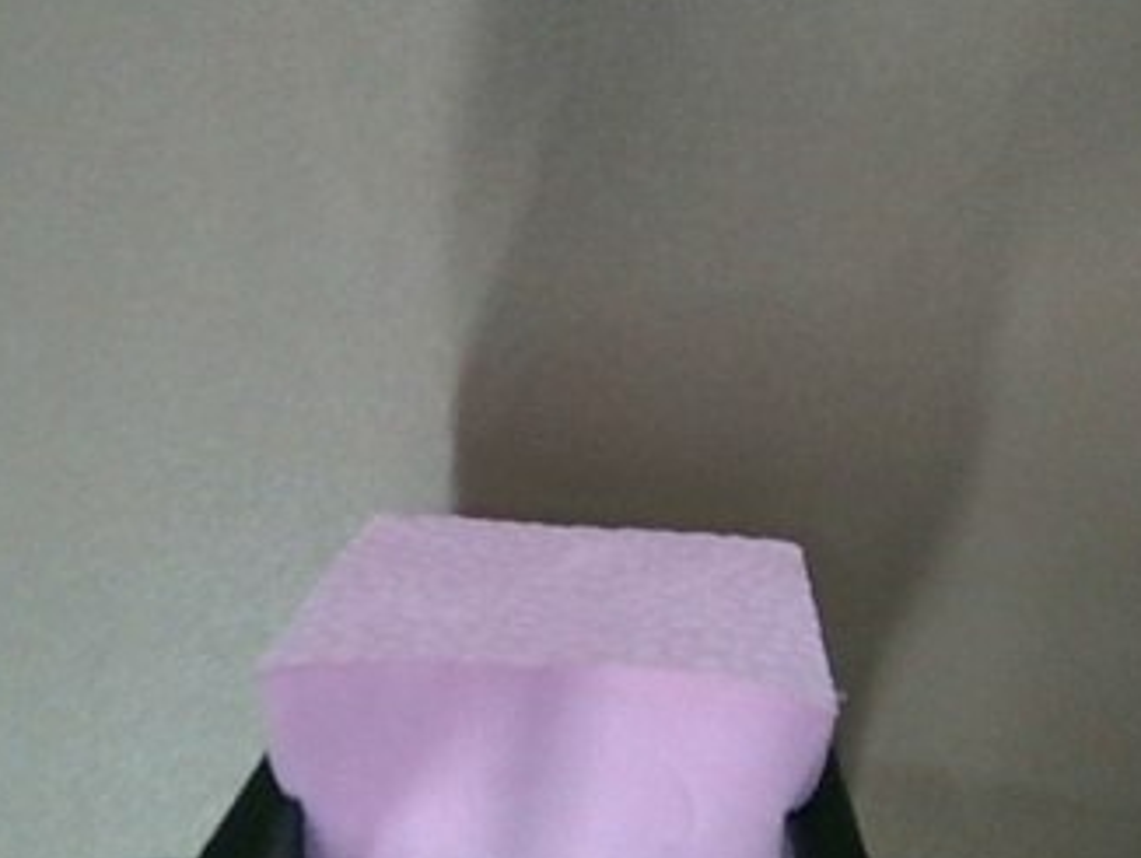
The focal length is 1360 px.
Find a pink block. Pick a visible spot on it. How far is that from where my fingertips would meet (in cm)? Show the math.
Where the fingertips would meet: at (552, 846), depth ≈ 16.4 cm
Pink block: at (551, 737), depth ≈ 13.5 cm
Ahead = object depth − fingertip depth = 13.5 − 16.4 = -2.9 cm
Right of the fingertips ≈ 0.2 cm
Down from the fingertips ≈ -2.2 cm
Straight-line distance = √(ahead² + right² + down²) = √((-2.9)² + 0.2² + (-2.2)²) = 3.6 cm
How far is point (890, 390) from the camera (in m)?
0.207
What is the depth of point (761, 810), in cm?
13.6
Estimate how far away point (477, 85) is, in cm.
20.0
